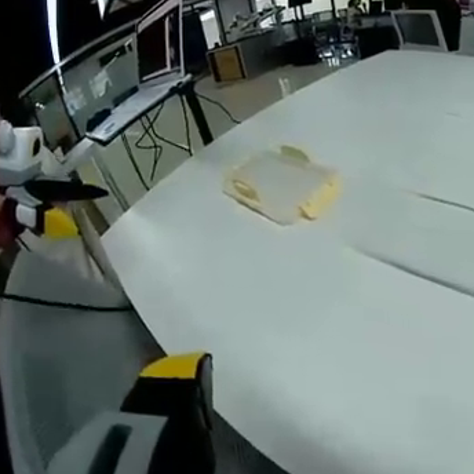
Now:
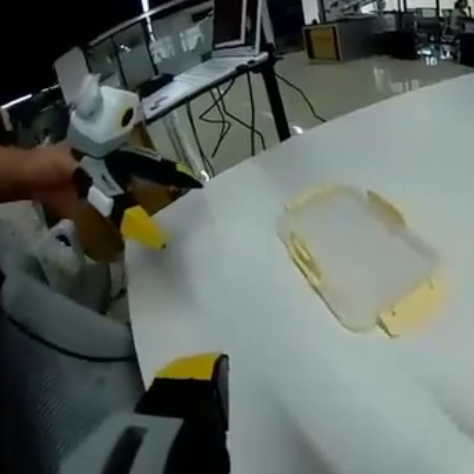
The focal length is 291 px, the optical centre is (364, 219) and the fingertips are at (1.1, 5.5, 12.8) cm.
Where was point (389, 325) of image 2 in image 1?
[308, 212]
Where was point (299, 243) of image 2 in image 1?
[240, 182]
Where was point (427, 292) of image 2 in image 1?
[328, 188]
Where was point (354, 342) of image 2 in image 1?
[287, 230]
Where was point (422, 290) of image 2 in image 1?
[324, 187]
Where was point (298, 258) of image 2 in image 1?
[240, 195]
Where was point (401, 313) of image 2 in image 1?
[314, 203]
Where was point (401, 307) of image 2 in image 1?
[313, 200]
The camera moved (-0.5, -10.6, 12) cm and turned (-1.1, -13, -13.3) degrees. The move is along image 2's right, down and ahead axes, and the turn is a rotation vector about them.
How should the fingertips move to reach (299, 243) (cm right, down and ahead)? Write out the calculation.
In image 1: (240, 182)
Lens distortion: too large to triangulate
Estimated depth ≈ 26.5 cm
Right of the camera = (x − centre x) × depth / focal length = (299 − 364) × 26.5 / 291 = -5.9 cm
Down from the camera = (y − centre y) × depth / focal length = (243 − 219) × 26.5 / 291 = 2.2 cm
From the fingertips = (right, down, depth) − fingertips = (-5.9, 2.2, 26.5) − (1.1, 5.5, 12.8) = (-7.0, -3.3, 13.7) cm
Would closing now pinch that exact spot? no
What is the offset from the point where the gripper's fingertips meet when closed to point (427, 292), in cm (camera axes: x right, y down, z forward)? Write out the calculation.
In image 1: (328, 188)
Lens distortion: small
Corrected for the turn = (328, 188) rotated by (1.1, 13, 13.3) degrees = (403, 183)
Shift in y = 183 − 292 = -109 px
Pixels from centre = 183 − 219 = -36 px
Depth = (focal length × move down − pixels from centre × move ahead) / shift = (291 × (-10.6) − (-36) × 12) / (-109) = (-3084.6 − (-432)) / (-109) = -2652.6 / (-109) = 24.3 cm
Right of the camera ≈ 5.4 cm
Down from the camera ≈ 6.3 cm
From the fingertips = (right, down, depth) − fingertips = (5.4, 6.3, 24.3) − (1.1, 5.5, 12.8) = (4.3, 0.8, 11.5) cm
Would closing now pinch that exact spot? no
